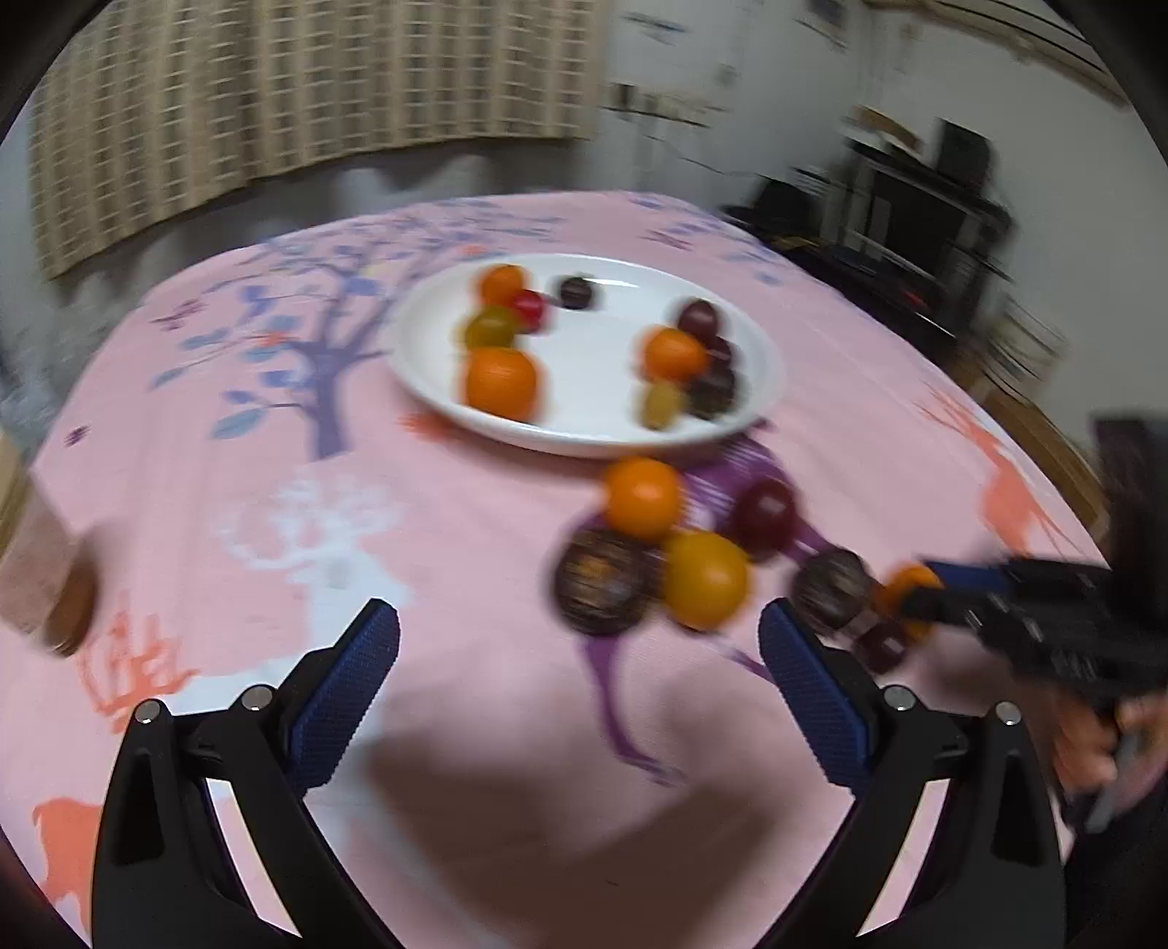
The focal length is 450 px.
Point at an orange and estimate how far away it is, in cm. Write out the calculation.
Pixel: (501, 377)
Edges: (465, 378), (538, 387)
Apparent size = sqrt((538 - 465)**2 + (387 - 378)**2) = 74 px
Physical size ~ 3.7 cm
Depth = focal length * physical size / apparent size = 450 * 3.7 / 74 = 22.5 cm
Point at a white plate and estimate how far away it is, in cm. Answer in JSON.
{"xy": [585, 350], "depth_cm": 30.1}
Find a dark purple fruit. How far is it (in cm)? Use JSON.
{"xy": [764, 515], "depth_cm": 18.4}
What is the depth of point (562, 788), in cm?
12.7
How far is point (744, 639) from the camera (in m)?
0.17
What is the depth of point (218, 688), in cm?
12.6
